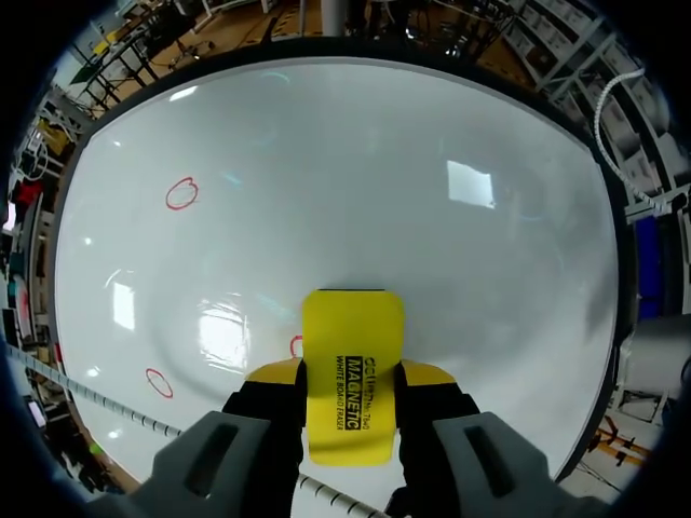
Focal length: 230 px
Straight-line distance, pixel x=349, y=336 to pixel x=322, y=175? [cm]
10.0 cm
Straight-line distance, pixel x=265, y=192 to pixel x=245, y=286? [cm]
6.2 cm
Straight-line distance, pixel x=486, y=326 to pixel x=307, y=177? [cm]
15.7 cm
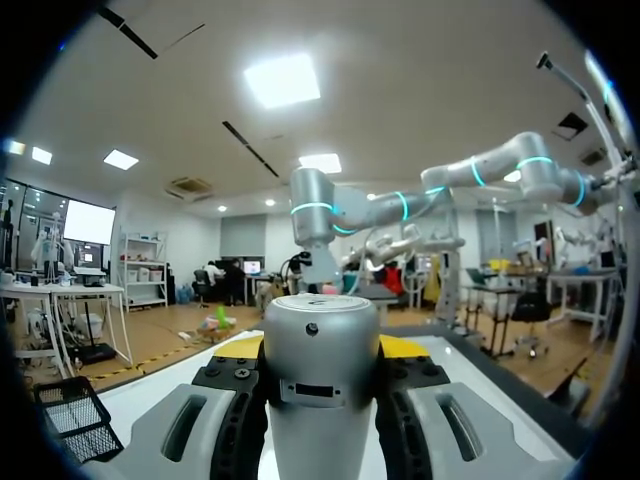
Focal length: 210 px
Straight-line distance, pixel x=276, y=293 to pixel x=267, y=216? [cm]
226.3 cm
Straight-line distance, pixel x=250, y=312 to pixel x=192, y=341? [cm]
191.3 cm
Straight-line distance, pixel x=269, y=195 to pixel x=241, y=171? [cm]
112.6 cm
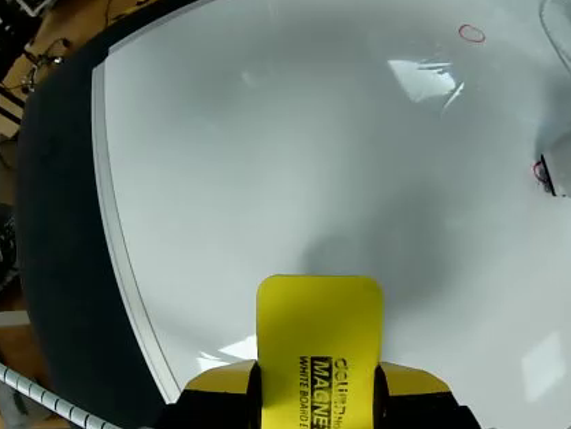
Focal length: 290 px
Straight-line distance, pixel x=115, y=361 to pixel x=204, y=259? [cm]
11.8 cm
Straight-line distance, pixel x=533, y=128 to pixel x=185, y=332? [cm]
33.6 cm
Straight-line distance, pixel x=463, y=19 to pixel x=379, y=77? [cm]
15.3 cm
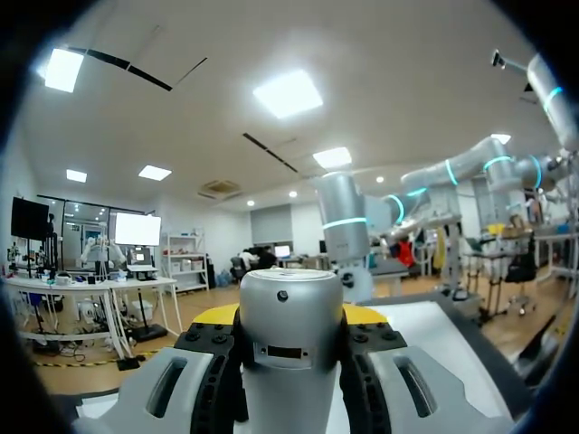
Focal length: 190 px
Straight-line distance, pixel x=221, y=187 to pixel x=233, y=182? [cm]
43.8 cm
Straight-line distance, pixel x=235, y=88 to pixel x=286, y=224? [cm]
412.0 cm
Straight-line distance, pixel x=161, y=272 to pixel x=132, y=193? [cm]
217.7 cm
